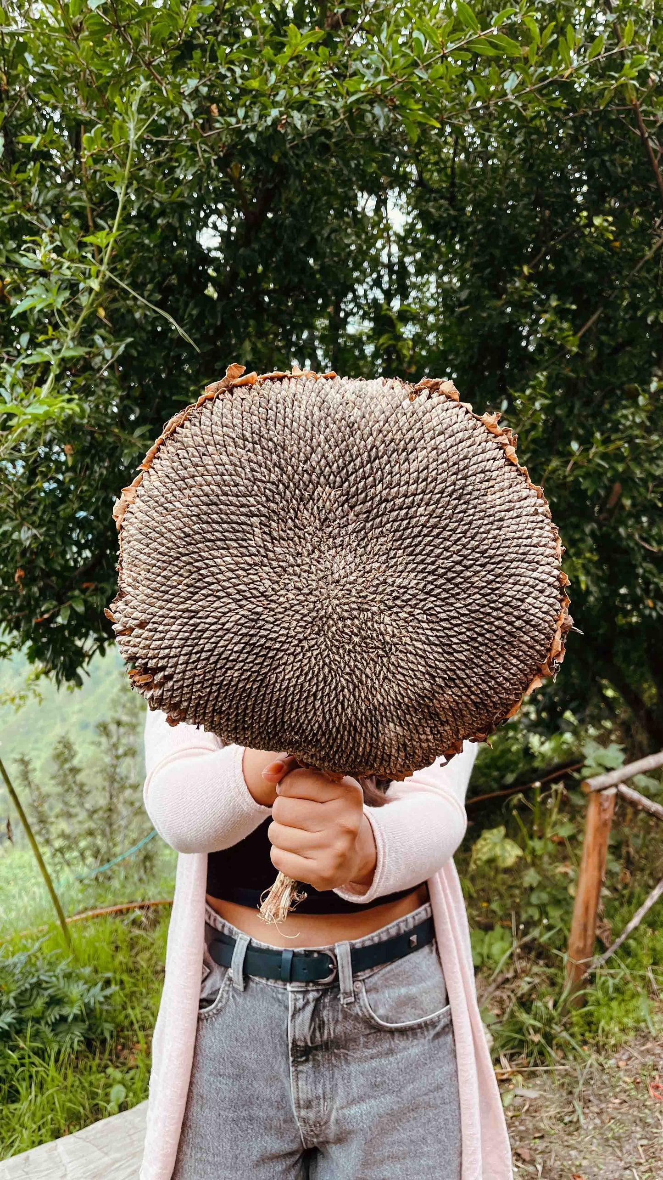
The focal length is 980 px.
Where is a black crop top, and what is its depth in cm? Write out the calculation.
Pixel: (261, 873)
Edge pixels: (209, 861), (409, 892)
Span in the image = √((409 - 209)² + (892 - 861)²) = 202 px
Physical span ≈ 27.5 cm
Depth = focal length · physical span / span in the image = 980 · 27.5 / 202 = 133.4 cm
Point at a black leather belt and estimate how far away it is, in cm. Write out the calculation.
Pixel: (319, 961)
Edge pixels: (215, 961), (432, 940)
Span in the image = √((432 - 215)² + (961 - 940)²) = 218 px
Physical span ≈ 28.4 cm
Depth = focal length · physical span / span in the image = 980 · 28.4 / 218 = 127.7 cm
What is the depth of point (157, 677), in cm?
96.4
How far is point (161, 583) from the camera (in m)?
0.956
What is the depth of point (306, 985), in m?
1.268
